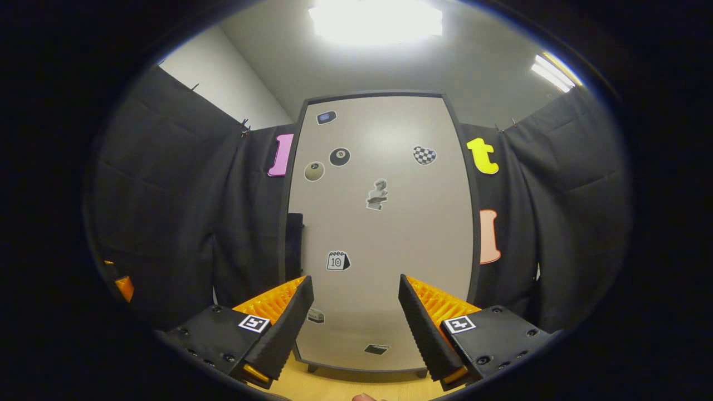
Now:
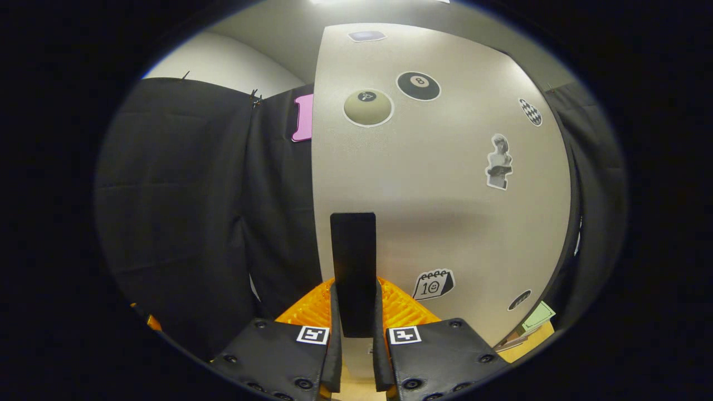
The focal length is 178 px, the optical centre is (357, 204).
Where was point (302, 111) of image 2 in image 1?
[281, 150]
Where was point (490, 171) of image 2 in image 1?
[369, 200]
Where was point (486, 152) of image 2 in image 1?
[368, 190]
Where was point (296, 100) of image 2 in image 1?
[278, 138]
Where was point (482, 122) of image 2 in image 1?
[374, 173]
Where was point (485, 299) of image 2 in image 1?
[378, 292]
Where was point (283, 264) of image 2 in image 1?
[244, 279]
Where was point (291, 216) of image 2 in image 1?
[255, 238]
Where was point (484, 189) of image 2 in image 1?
[364, 214]
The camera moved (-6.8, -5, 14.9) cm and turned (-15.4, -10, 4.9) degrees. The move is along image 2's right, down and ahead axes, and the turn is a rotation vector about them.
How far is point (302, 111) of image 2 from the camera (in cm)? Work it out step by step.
Match in image 1: (281, 150)
Lens distortion: too large to triangulate
Depth by eye ≈ 65.2 cm
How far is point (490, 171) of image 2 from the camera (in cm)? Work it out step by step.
Match in image 1: (369, 200)
Lens distortion: too large to triangulate
Depth by eye ≈ 15.0 cm
